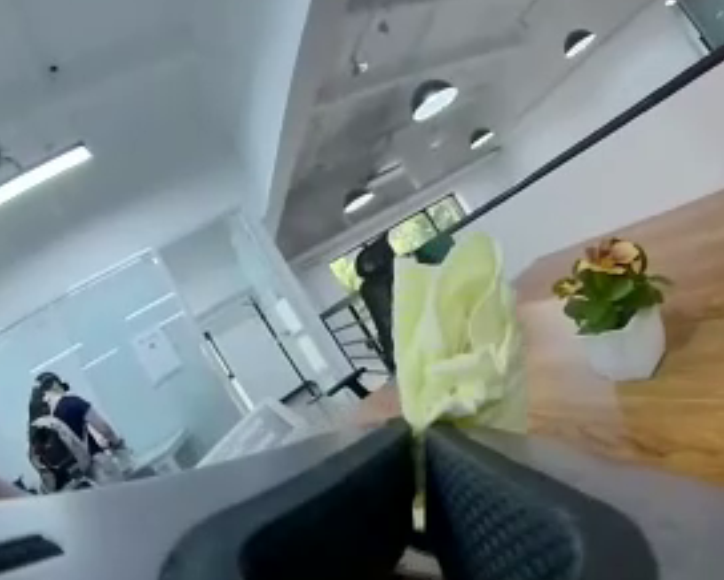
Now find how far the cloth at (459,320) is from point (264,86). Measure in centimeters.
290.5 centimeters
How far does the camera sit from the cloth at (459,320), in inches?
4.6 inches
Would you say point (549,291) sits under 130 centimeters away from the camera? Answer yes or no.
Yes
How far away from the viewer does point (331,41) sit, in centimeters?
194.0 centimeters
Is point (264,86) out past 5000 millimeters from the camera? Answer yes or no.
No
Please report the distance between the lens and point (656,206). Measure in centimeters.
75.5 centimeters
